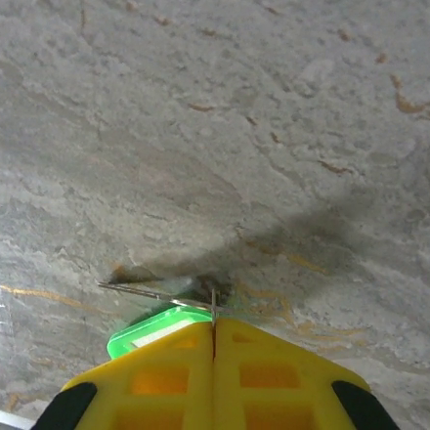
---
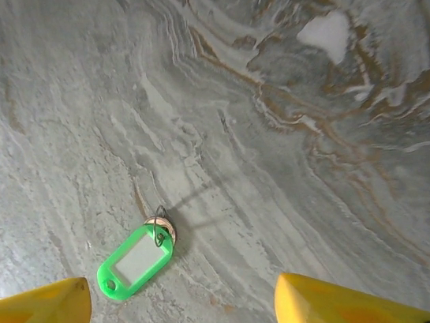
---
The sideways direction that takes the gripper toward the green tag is left.
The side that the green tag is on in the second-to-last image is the left.
